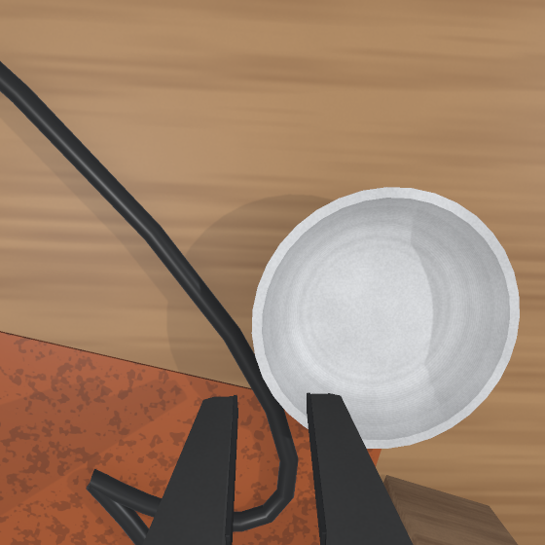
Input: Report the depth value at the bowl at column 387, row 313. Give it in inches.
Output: 6.6
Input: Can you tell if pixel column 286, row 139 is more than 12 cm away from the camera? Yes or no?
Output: Yes
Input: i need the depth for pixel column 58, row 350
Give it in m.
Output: 0.167
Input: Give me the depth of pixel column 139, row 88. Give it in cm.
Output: 15.4
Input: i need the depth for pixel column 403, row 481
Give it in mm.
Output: 184
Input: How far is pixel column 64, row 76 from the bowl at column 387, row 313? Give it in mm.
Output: 125
